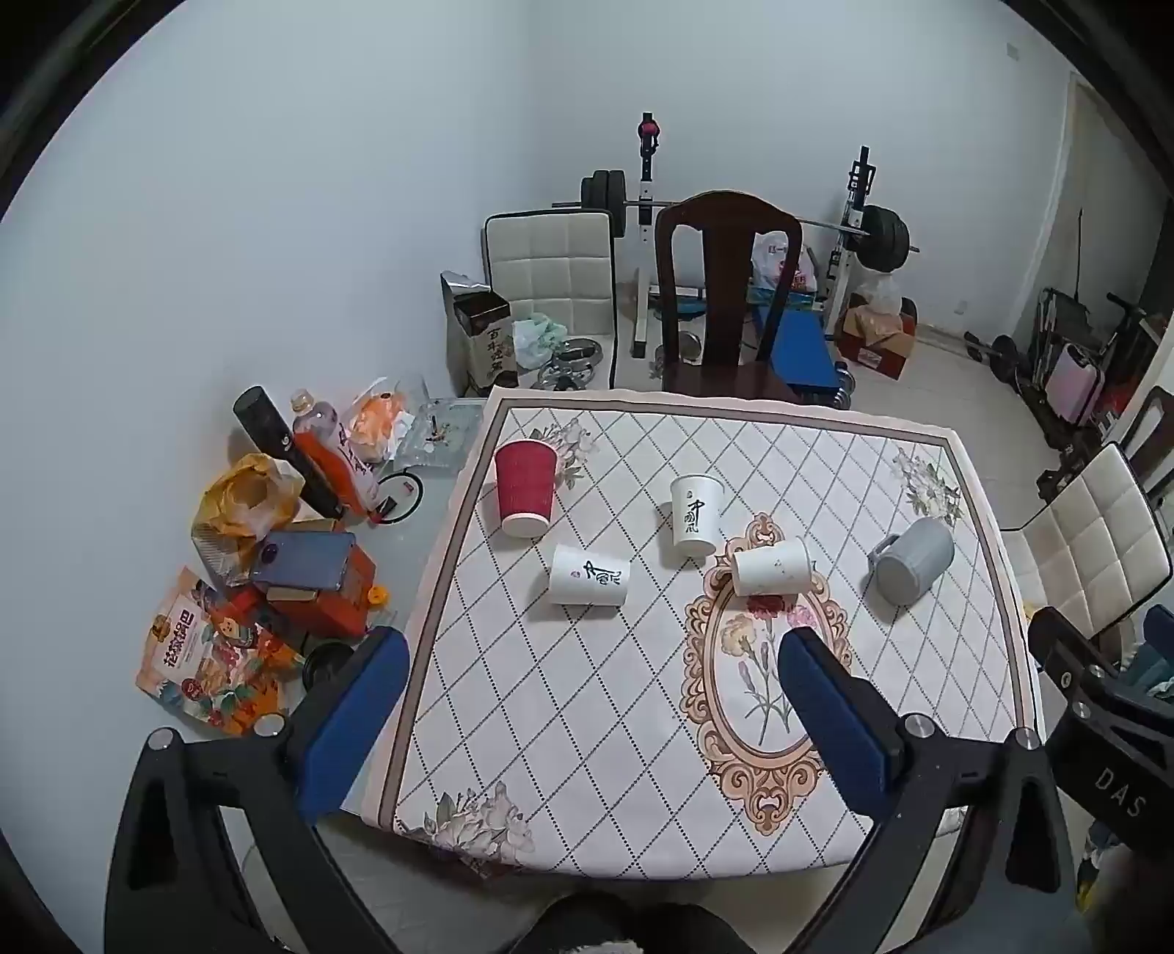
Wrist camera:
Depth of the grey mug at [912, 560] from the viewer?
Estimated at 0.45 metres.
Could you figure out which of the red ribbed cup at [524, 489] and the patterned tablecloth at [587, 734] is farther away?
the red ribbed cup
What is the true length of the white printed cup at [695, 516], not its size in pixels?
It's about 0.11 metres long.
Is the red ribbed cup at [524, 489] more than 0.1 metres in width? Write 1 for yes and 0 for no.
0
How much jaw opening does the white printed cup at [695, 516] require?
Something like 0.06 metres.
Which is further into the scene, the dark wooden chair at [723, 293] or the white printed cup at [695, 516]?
I'd go with the dark wooden chair.
